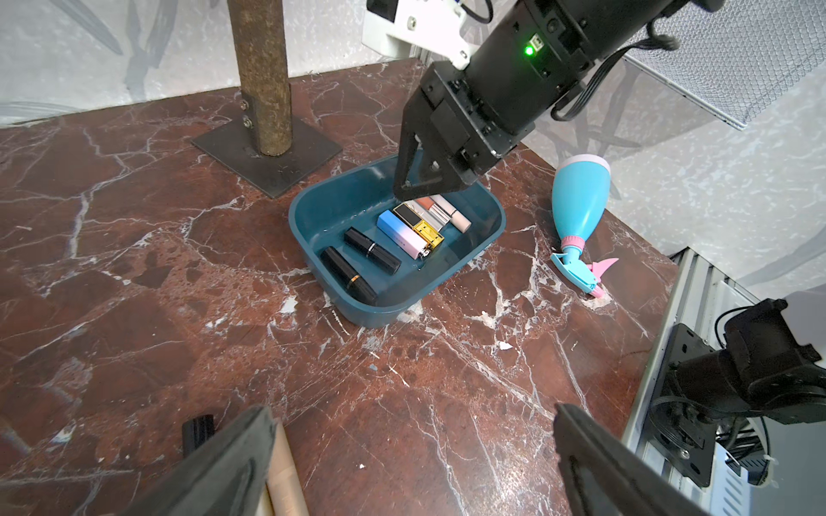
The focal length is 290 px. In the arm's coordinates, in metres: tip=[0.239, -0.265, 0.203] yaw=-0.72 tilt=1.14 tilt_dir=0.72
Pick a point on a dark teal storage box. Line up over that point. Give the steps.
Dark teal storage box: at (348, 201)
Where the gripper would land: (352, 465)
Error right in the picture ~ -0.038 m
Error up in the picture ~ 0.259 m
Picture right, in the arm's axes = (cos(yaw), sin(yaw)) = (cos(-0.72), sin(-0.72)) = (0.752, -0.659)
Picture up, in the arm's axes = (-sin(yaw), cos(yaw)) = (0.659, 0.752)
Move = error right * picture right + error up * picture up = -0.038 * (0.752, -0.659) + 0.259 * (0.659, 0.752) = (0.142, 0.220) m
New position = tip + move = (0.239, -0.265) + (0.142, 0.220) = (0.381, -0.045) m
Length of the move = sqrt(0.142**2 + 0.220**2) = 0.262 m
Already lined up (within 0.02 m)? 0.262 >= 0.02, so no
